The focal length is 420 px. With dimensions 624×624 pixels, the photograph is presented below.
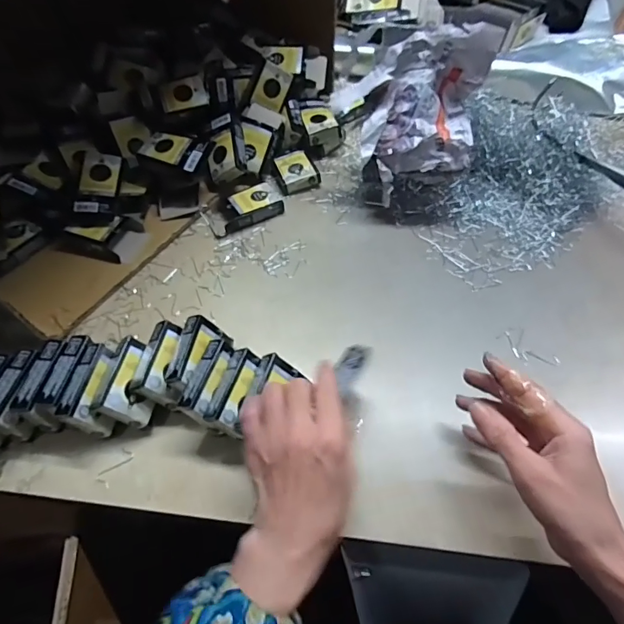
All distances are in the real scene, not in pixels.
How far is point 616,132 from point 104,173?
749mm

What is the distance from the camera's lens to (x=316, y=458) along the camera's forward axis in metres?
0.294

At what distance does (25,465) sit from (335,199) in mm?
471

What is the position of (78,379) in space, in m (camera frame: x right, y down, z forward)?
(-0.211, 0.061, 0.384)

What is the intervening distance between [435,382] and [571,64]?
582 mm

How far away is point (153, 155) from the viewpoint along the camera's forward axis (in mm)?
560

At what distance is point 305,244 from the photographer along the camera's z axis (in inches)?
21.56

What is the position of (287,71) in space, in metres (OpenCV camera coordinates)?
(-0.037, -0.357, 0.632)

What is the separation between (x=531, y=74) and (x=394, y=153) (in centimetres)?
34.4

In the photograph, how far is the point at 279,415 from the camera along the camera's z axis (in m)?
0.317

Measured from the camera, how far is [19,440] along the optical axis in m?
0.403

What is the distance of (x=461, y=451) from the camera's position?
38.3cm

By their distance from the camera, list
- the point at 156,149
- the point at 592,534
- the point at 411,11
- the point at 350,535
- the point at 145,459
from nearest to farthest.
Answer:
the point at 592,534, the point at 350,535, the point at 145,459, the point at 156,149, the point at 411,11

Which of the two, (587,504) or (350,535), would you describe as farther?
(350,535)

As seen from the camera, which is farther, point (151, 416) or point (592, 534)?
point (151, 416)

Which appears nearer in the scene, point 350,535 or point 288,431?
point 288,431

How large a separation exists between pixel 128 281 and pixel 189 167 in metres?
0.165

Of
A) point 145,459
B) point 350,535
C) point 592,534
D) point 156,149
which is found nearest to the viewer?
point 592,534

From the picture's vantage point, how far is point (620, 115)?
2.172 ft

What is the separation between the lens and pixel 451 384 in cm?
42.4

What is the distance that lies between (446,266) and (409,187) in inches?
5.32

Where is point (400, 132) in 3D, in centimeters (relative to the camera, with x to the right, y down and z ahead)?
(10.4, -21.2, 50.0)

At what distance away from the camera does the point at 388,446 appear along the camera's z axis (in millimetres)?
395
